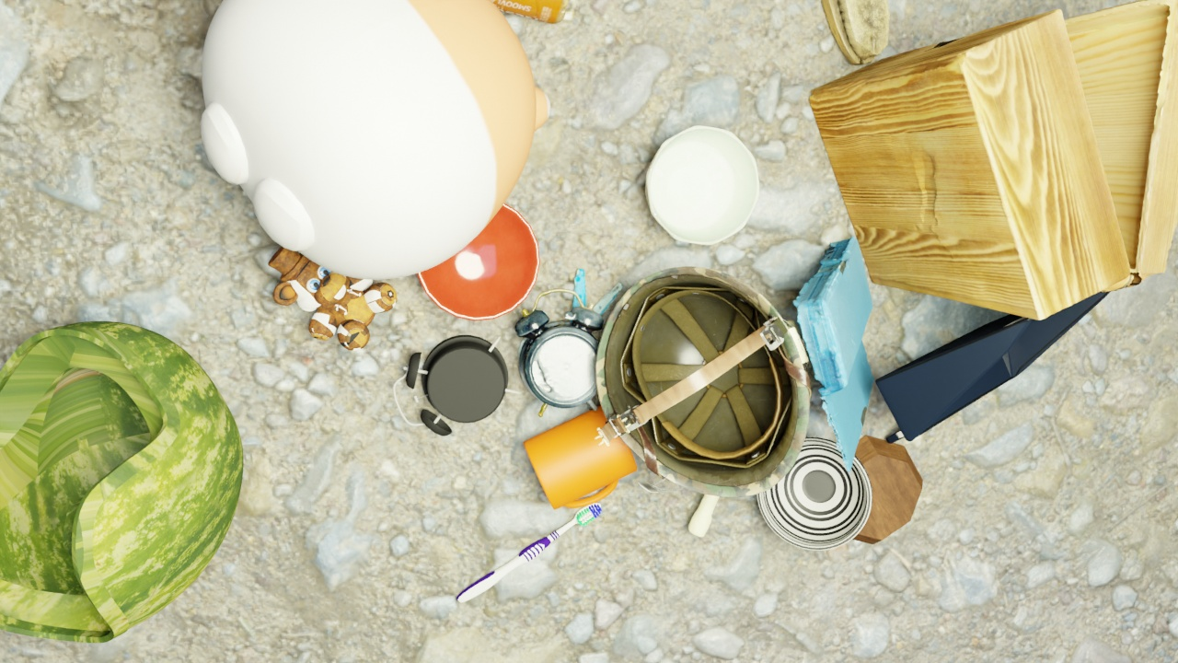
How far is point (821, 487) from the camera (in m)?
0.901
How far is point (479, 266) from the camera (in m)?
0.829
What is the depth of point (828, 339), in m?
0.829
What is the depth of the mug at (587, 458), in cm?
88.9
